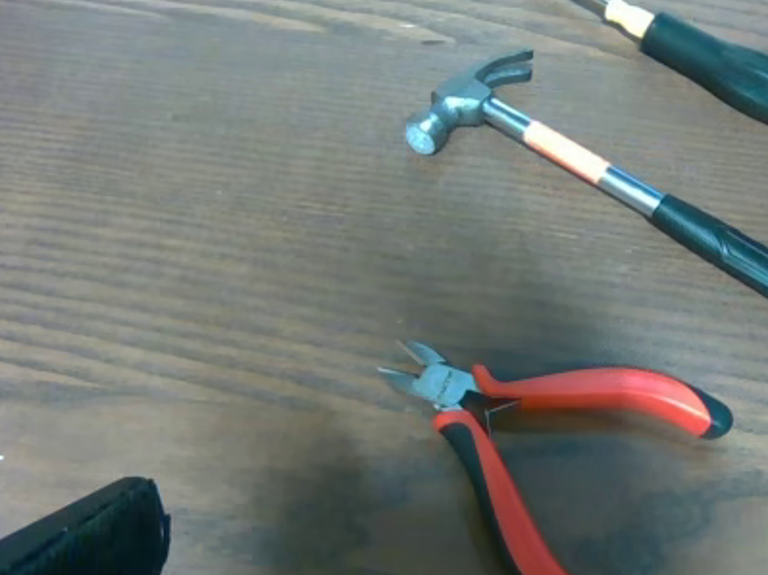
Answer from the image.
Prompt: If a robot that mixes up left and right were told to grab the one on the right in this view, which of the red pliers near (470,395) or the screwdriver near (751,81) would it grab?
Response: The red pliers

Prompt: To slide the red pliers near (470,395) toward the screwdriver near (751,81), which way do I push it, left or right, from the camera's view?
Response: Right

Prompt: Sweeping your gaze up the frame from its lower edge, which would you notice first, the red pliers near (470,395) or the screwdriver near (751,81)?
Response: The red pliers

